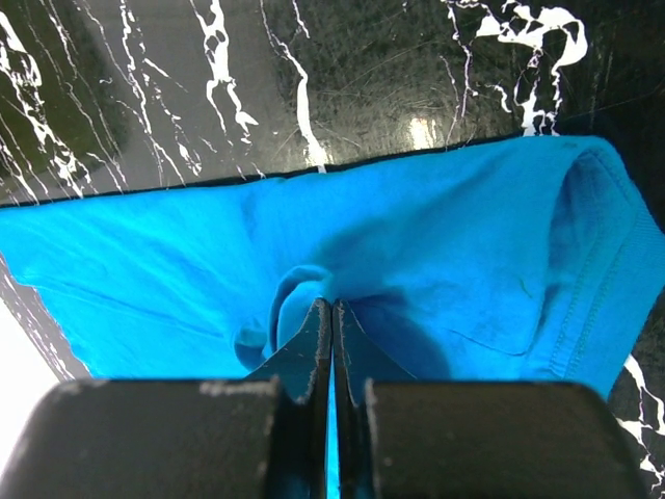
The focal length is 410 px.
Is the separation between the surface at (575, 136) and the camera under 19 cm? yep
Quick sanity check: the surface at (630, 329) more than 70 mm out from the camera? yep
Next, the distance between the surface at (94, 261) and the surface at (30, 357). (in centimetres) about 52.6 cm
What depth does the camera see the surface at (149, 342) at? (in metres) about 0.397 m
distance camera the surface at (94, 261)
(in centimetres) about 36.8 cm
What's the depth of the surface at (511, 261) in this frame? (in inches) about 5.5 in
